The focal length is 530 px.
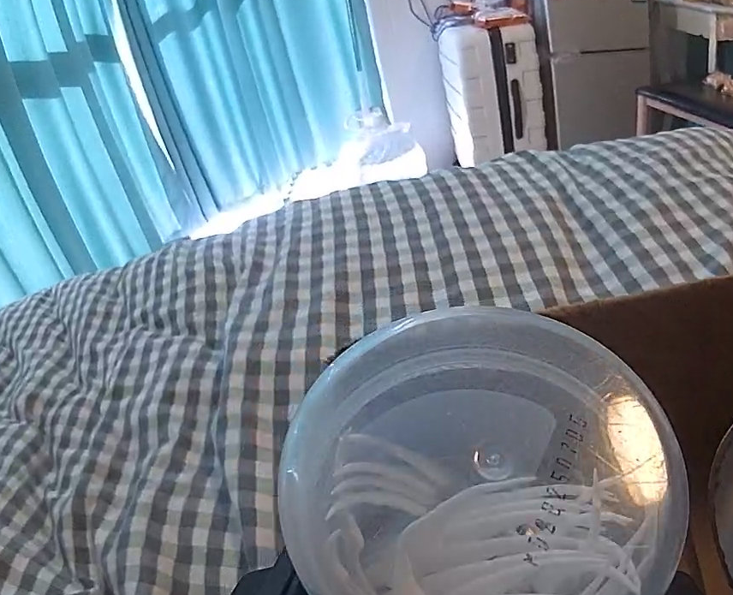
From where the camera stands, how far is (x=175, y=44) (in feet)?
6.184

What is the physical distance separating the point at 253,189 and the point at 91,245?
3.306 feet

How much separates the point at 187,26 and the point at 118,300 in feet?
6.000

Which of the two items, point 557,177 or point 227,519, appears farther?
point 557,177

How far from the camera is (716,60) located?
1.447 metres

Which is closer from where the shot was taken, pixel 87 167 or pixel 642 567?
pixel 642 567

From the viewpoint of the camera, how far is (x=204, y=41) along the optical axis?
1905mm

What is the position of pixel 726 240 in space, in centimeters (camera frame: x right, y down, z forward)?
(23.3, -4.8, 28.9)

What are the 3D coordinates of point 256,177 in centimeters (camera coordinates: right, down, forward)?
(-49.3, -53.4, 226.1)

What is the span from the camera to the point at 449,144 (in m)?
2.146

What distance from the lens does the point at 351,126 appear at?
2.173 m

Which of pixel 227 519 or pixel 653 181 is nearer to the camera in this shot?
pixel 227 519

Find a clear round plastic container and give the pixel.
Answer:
[481, 496]

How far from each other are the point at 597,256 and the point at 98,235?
4.794 feet

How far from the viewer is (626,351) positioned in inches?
6.29

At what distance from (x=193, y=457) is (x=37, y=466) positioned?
0.138 meters

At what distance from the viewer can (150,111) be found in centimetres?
195.9

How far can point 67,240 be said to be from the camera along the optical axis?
4.157 ft
